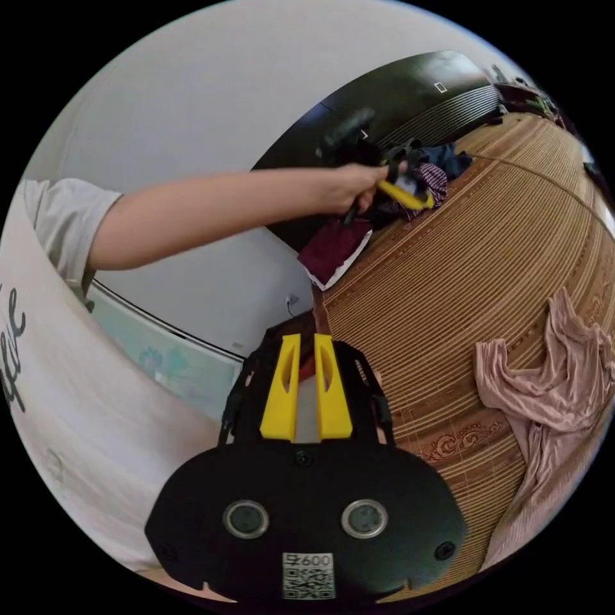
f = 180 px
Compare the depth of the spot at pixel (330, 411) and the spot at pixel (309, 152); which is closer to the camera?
spot at pixel (330, 411)
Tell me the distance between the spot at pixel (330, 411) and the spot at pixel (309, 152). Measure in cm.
84
